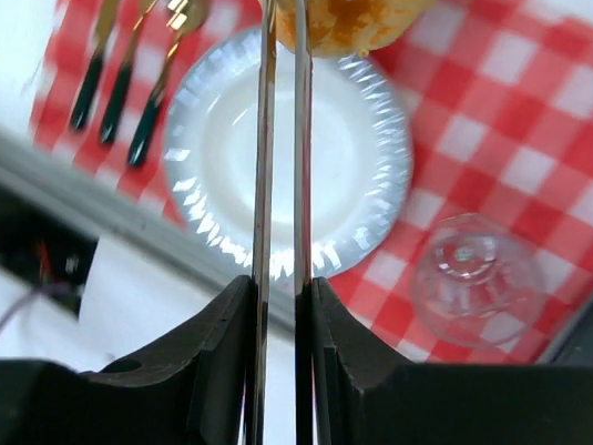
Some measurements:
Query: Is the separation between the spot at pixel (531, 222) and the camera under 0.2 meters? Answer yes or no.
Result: no
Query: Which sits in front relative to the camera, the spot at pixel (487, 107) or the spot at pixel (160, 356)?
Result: The spot at pixel (160, 356) sits closer.
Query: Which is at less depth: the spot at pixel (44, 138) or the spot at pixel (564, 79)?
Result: It's the spot at pixel (564, 79).
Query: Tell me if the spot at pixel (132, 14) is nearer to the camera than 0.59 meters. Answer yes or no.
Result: yes
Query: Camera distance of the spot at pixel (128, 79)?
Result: Depth: 0.412 meters.
